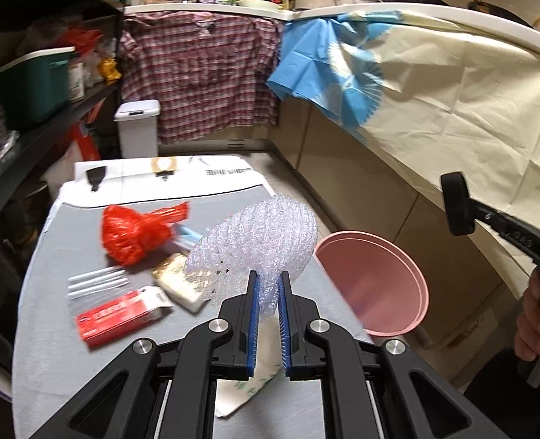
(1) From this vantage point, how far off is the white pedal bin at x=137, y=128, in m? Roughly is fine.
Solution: Close to 0.84 metres.
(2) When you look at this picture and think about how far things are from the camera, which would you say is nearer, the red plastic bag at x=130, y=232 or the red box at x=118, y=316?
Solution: Closer: the red box
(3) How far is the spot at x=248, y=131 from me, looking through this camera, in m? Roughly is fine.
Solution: I'd estimate 1.30 metres.
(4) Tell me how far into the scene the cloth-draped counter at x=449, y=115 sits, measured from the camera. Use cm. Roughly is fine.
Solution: Close to 36 centimetres.
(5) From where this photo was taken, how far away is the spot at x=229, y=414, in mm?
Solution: 183 millimetres, roughly.
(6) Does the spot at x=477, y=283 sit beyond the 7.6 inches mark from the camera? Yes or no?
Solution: Yes.
